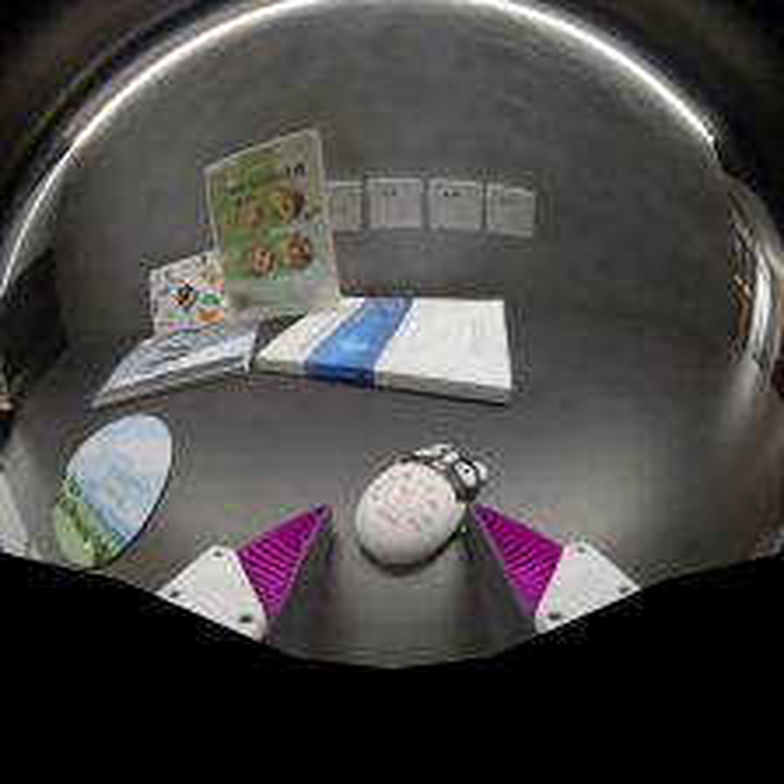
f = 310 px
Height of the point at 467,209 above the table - 18.6cm
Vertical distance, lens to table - 18.0cm
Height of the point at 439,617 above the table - 0.0cm
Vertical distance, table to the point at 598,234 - 18.3cm
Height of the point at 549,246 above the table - 13.4cm
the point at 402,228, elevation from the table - 14.8cm
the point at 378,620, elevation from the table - 0.0cm
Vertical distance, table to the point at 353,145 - 31.2cm
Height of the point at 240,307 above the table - 4.2cm
